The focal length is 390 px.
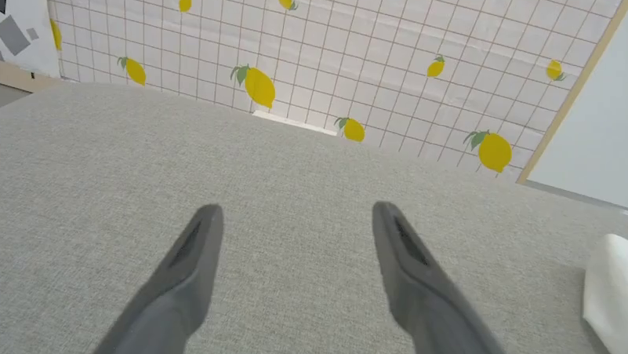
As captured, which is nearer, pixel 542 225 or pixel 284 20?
pixel 542 225

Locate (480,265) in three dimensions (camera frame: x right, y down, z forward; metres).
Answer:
(0.126, 0.067, 0.297)

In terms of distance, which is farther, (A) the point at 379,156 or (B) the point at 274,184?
(A) the point at 379,156

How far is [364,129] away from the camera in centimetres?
96.5

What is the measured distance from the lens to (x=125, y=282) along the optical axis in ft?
0.708

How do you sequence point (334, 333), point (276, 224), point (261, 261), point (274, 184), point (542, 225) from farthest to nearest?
point (542, 225)
point (274, 184)
point (276, 224)
point (261, 261)
point (334, 333)

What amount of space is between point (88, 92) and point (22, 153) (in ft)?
0.511

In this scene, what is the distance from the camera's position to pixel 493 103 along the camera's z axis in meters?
0.889

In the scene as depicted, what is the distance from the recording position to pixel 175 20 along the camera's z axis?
0.898 metres

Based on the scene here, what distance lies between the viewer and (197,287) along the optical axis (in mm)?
86

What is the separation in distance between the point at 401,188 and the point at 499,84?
2.059 feet

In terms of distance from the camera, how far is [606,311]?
260 millimetres

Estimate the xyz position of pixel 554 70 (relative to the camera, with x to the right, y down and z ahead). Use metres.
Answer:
(0.502, -0.223, 0.838)

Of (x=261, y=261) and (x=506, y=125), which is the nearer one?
(x=261, y=261)

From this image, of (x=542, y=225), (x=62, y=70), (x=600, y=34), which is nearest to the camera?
(x=542, y=225)

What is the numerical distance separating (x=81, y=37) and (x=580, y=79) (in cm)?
117.1

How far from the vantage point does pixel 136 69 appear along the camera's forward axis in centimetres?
97.2

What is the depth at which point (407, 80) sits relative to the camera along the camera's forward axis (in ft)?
2.929

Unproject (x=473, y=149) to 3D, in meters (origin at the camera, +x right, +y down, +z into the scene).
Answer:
(0.379, -0.065, 0.950)

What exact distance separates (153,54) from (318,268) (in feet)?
2.898

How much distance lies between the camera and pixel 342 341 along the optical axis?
21.6 centimetres

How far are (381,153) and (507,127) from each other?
606 millimetres

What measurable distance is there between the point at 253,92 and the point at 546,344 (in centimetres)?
83.9
